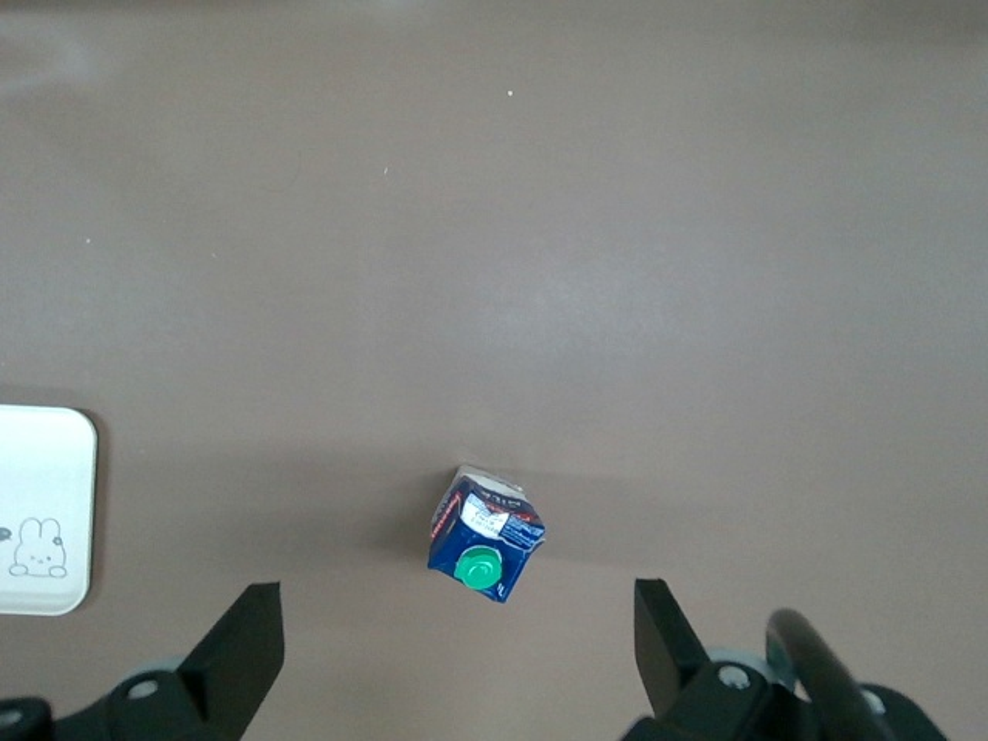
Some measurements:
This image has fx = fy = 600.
gripper tip distance to the green cap: 28.7 centimeters
